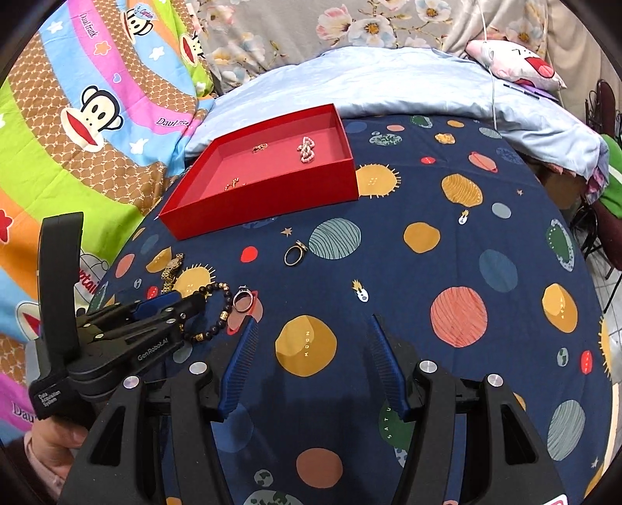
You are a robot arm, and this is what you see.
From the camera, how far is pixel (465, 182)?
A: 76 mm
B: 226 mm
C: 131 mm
B: 226 mm
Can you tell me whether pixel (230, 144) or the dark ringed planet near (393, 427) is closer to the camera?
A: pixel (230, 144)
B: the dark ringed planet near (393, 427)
B: the dark ringed planet near (393, 427)
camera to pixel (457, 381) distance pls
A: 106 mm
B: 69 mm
B: 69 mm
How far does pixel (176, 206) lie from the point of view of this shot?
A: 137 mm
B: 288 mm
B: 288 mm
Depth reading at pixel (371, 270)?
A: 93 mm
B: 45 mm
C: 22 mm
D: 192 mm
D: 192 mm
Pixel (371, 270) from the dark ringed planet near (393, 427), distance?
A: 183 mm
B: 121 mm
B: 121 mm
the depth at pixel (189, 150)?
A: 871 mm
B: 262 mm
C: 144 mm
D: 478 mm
D: 478 mm
